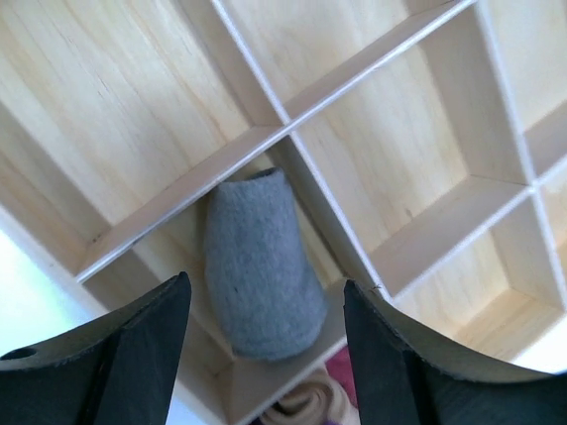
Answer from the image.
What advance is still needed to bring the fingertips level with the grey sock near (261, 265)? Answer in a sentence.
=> Along where the gripper points, the separation between its tips and the grey sock near (261, 265) is 0.017 m.
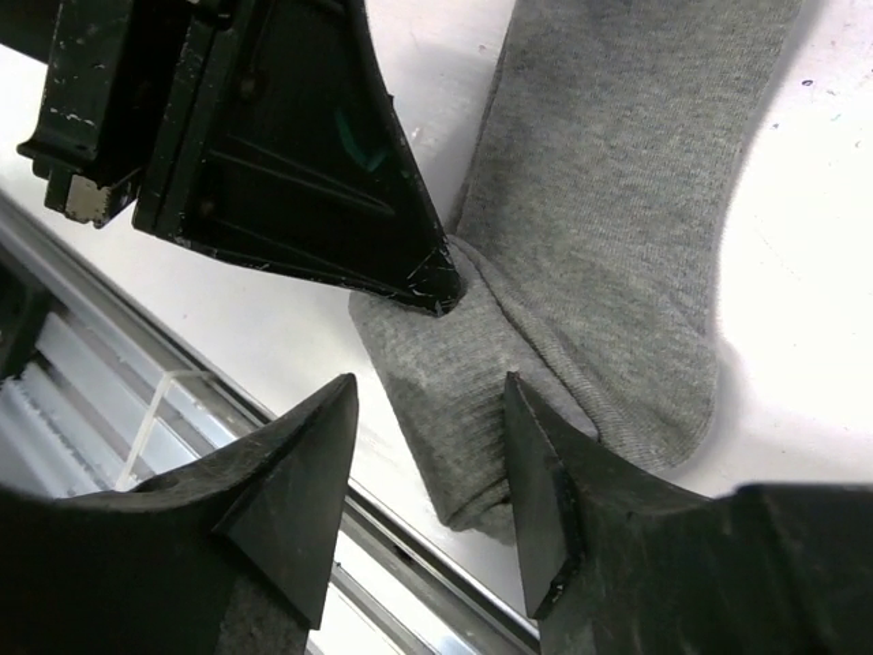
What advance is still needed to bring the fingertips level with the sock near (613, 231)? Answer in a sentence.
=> Along where the gripper points, the separation between its tips and the sock near (613, 231) is 0.042 m.
